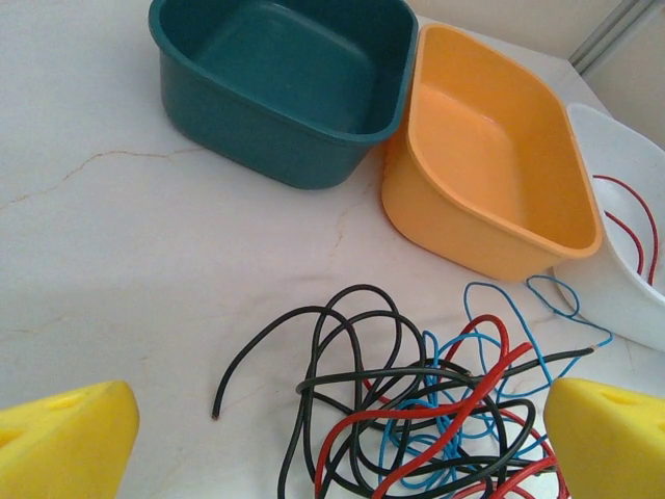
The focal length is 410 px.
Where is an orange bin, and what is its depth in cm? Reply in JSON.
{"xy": [485, 187], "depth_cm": 37.9}
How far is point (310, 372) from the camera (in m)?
0.20
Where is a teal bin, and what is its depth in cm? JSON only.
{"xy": [289, 87], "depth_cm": 34.5}
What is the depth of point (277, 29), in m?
0.38
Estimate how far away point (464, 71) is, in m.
0.41
